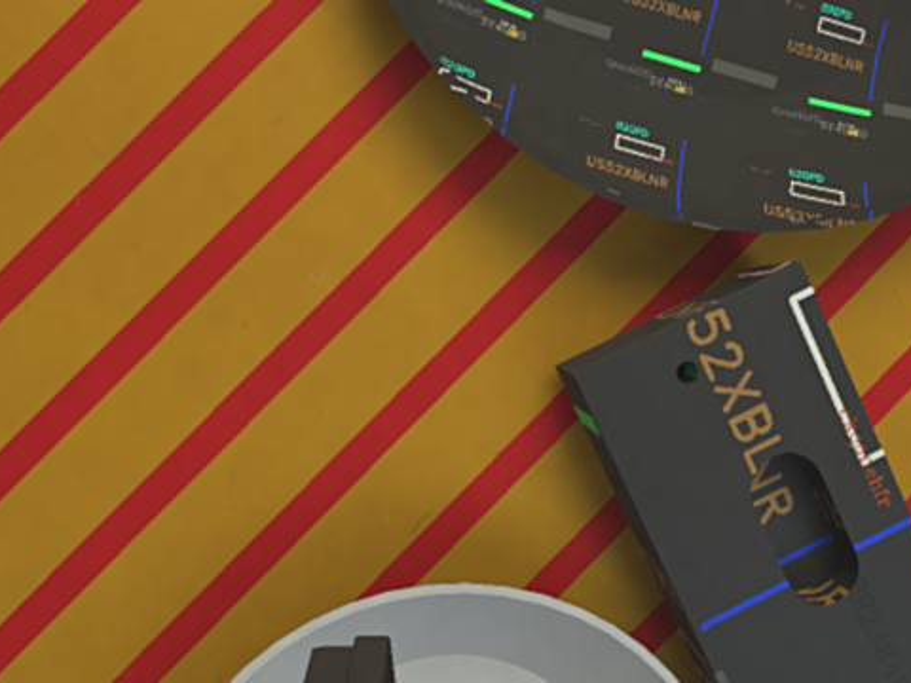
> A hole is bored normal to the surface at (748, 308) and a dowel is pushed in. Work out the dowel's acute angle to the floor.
about 90 degrees
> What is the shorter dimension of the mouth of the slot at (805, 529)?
about 2.2 centimetres
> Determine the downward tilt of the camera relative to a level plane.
about 87 degrees
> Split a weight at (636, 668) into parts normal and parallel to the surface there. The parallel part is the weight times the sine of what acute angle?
about 36 degrees
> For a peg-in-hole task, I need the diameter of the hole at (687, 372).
about 0.6 centimetres
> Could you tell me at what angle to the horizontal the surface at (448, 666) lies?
about 0 degrees
